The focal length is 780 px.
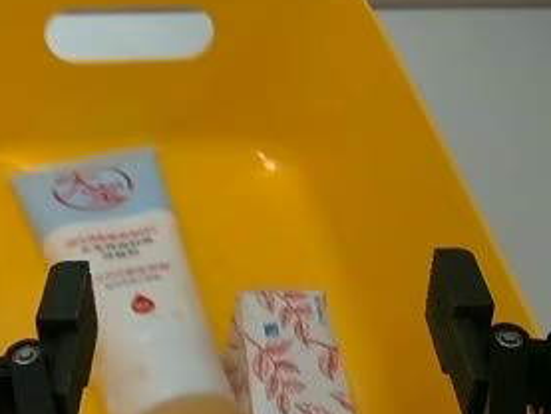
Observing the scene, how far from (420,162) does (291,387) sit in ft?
0.299

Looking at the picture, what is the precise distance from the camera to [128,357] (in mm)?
272

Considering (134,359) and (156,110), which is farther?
(156,110)

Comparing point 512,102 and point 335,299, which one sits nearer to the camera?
point 335,299

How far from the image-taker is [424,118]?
0.271m

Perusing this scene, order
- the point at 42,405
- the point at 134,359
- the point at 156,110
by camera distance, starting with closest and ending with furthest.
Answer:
the point at 42,405
the point at 134,359
the point at 156,110

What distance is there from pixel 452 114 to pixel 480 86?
1.33 inches

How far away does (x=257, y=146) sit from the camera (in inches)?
15.52

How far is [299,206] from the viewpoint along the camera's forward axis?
376 mm

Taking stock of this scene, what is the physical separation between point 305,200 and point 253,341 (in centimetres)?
10.8

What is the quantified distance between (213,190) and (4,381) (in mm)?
235

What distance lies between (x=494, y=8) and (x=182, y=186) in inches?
10.71

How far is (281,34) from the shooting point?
351 millimetres

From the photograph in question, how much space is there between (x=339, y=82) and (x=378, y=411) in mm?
138

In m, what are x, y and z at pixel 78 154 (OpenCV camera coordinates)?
(-0.095, -0.025, 0.372)

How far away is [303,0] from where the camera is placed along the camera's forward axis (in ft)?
1.114

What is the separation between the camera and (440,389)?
0.275 m

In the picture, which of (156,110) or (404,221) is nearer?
(404,221)

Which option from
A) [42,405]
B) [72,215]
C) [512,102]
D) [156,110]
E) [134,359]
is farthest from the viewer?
[512,102]

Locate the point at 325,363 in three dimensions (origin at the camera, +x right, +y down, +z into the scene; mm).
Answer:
(18, 57, 288)

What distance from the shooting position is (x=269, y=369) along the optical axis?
0.918ft

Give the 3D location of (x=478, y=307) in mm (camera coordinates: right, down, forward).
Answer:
(41, 21, 162)

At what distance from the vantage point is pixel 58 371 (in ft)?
0.491
